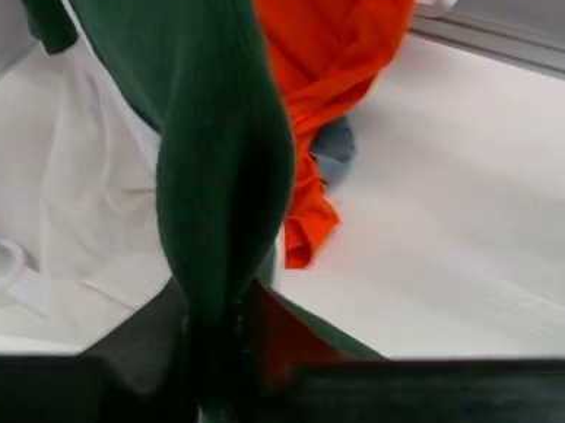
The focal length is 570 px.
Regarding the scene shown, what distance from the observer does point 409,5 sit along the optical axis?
420 mm

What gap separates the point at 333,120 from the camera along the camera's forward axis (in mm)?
550

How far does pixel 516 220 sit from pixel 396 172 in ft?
0.354

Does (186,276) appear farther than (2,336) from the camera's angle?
No

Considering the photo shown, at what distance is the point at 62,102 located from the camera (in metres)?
0.637

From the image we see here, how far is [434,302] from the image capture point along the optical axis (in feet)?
1.536

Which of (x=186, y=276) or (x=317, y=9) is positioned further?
(x=317, y=9)

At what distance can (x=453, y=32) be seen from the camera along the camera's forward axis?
0.658m

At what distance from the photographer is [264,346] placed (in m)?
0.084

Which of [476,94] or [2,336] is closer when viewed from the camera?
[2,336]

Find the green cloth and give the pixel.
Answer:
(186,54)

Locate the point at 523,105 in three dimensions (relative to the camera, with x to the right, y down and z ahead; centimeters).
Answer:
(23.0, -10.3, 57.2)

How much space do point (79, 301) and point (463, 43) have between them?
1.601 feet

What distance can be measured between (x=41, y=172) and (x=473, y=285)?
1.417ft

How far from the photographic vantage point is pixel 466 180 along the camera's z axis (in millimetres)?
530

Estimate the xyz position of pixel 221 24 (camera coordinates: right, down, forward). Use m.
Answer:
(-0.010, -0.031, 0.093)

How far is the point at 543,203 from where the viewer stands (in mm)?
511

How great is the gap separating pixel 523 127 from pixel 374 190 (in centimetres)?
15.6
